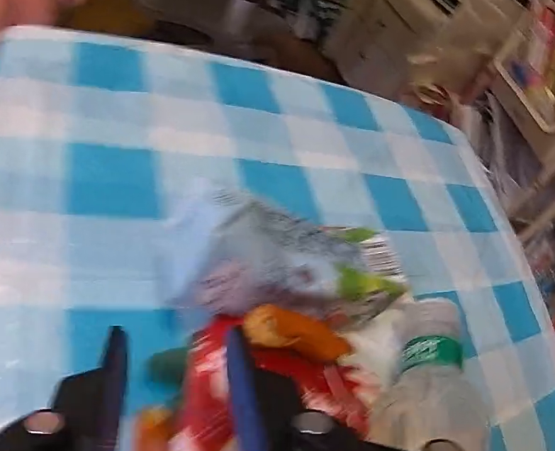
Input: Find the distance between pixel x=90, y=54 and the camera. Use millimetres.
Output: It's about 292 millimetres away.
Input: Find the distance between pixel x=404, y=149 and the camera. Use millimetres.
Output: It's about 408 millimetres away.
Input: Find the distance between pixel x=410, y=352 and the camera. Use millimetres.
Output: It's about 238 millimetres away.
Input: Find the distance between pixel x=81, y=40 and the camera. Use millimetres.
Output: It's about 297 millimetres away.
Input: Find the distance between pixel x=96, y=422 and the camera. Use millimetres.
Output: It's about 75 millimetres away.
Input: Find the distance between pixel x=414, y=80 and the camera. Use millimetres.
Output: It's about 1012 millimetres away.
